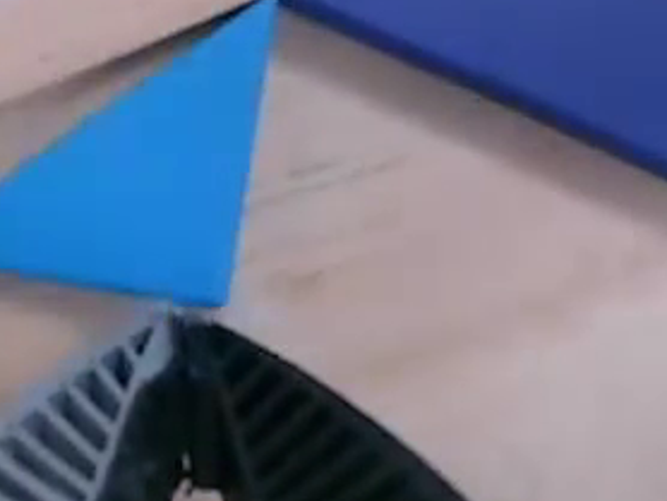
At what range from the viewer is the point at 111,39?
110 millimetres

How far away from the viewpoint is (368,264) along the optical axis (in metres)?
0.12

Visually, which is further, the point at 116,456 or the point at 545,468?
the point at 545,468

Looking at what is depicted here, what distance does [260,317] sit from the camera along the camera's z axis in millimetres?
122

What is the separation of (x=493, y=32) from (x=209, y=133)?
3.1cm

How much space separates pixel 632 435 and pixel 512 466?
0.01 m

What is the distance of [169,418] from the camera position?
0.12 m

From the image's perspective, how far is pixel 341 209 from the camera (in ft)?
0.40

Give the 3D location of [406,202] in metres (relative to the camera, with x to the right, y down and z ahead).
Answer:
(0.008, -0.005, 0.122)

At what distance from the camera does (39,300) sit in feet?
0.39

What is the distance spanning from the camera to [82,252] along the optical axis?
0.359 ft

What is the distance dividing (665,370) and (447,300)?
1.04 inches

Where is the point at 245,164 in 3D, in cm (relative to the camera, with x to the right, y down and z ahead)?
(-0.9, -0.9, 11.0)

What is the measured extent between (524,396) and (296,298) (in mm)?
28

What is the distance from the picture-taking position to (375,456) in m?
0.10

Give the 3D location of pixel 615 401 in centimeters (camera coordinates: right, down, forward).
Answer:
(3.2, 1.7, 12.9)

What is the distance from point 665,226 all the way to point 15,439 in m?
0.07

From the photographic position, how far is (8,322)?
0.12 metres
